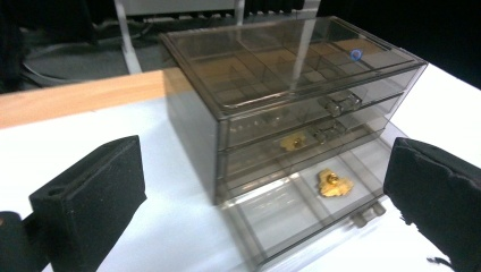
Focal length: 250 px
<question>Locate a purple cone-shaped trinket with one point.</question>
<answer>Not in view</answer>
